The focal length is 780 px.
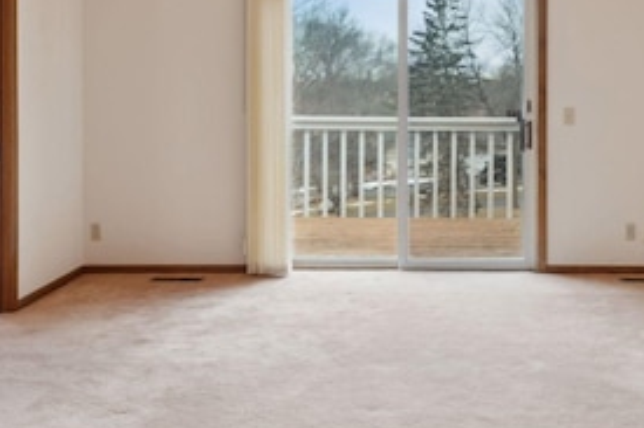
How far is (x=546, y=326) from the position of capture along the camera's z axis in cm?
385

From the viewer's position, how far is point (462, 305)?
4.26m

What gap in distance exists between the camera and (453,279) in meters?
4.80

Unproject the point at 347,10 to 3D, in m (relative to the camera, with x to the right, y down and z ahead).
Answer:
(0.17, -1.34, 5.00)

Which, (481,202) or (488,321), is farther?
(481,202)

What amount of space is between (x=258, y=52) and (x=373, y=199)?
1.55m

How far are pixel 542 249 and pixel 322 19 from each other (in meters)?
2.07

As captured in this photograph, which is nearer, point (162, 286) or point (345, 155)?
point (162, 286)

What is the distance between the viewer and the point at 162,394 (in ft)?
10.4

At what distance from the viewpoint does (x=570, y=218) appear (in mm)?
4842

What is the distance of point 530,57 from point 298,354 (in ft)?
8.03

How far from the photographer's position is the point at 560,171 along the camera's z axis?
4.80 m

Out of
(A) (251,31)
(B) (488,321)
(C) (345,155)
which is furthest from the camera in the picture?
(C) (345,155)

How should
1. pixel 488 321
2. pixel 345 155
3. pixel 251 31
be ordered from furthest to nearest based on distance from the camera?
pixel 345 155 > pixel 251 31 > pixel 488 321

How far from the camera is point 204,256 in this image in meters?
5.15

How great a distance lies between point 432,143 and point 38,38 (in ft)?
8.08

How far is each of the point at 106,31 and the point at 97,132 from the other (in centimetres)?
64

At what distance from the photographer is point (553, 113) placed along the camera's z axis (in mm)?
4747

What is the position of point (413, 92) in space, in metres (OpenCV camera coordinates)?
(0.60, -0.79, 4.94)

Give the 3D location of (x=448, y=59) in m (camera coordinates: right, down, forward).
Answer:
(0.82, -1.00, 4.88)

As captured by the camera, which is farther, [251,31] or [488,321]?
[251,31]

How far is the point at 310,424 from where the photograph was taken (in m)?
2.84

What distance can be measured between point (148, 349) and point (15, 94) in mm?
1594
